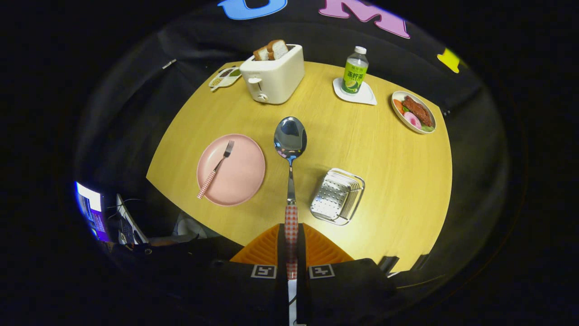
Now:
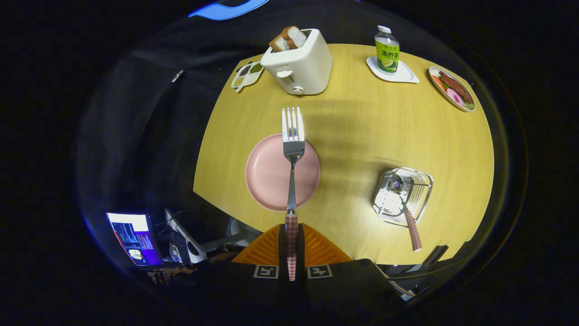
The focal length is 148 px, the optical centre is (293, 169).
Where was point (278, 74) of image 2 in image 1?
[249, 80]
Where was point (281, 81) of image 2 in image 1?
[250, 87]
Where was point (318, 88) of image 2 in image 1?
[280, 99]
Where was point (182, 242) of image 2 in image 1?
[129, 230]
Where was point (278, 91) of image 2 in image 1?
[247, 96]
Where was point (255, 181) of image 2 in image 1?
[205, 175]
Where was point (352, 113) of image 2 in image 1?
[304, 125]
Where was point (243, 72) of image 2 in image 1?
[224, 74]
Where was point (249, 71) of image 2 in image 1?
[229, 74]
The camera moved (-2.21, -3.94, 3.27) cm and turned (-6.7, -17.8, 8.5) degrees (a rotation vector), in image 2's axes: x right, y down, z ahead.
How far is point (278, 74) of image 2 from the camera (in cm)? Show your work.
Same point in image 1: (249, 80)
Lens distortion: too large to triangulate
Depth ≈ 26.3 cm
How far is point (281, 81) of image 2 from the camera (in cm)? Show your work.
Same point in image 1: (250, 87)
Lens distortion: too large to triangulate
Depth ≈ 31.2 cm
